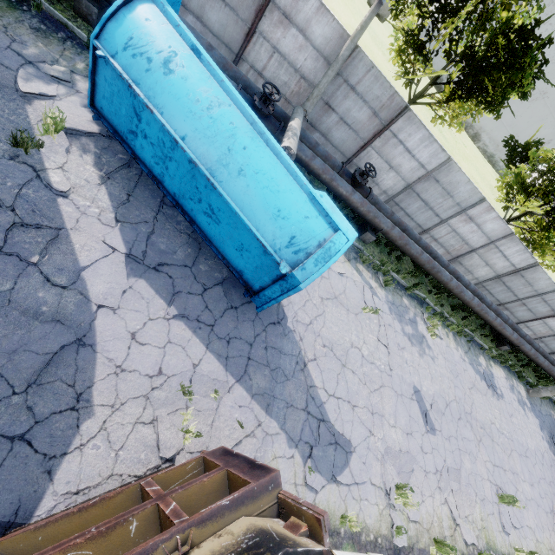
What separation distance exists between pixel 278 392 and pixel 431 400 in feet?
22.6

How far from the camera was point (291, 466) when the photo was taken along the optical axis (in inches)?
229

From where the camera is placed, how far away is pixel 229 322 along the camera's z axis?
631cm

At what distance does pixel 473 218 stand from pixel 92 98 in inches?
607

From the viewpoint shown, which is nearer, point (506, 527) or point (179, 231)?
point (179, 231)

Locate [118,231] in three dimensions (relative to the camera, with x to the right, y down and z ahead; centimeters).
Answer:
(-320, -91, 557)

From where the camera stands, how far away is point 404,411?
8.84 meters

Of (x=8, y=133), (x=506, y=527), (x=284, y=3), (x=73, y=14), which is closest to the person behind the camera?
(x=8, y=133)

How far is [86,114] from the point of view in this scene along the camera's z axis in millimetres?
6242

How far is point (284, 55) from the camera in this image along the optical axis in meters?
9.67

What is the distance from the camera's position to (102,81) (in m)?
5.14

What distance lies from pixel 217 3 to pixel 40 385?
11.5m

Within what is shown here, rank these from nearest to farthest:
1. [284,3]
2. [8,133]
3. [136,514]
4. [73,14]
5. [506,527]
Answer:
[136,514] → [8,133] → [73,14] → [284,3] → [506,527]

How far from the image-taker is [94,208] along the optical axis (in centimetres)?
551

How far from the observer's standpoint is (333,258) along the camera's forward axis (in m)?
5.08

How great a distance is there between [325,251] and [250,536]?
3989 millimetres

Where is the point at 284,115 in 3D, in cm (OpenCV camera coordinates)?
(25, -548, 940)

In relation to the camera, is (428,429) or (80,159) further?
(428,429)

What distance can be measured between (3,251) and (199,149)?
3.52 metres

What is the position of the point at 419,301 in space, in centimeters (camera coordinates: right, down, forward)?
(653, 110, 1279)

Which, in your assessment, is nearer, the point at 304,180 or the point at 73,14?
the point at 304,180

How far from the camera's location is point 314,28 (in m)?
8.98

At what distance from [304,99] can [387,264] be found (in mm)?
7357
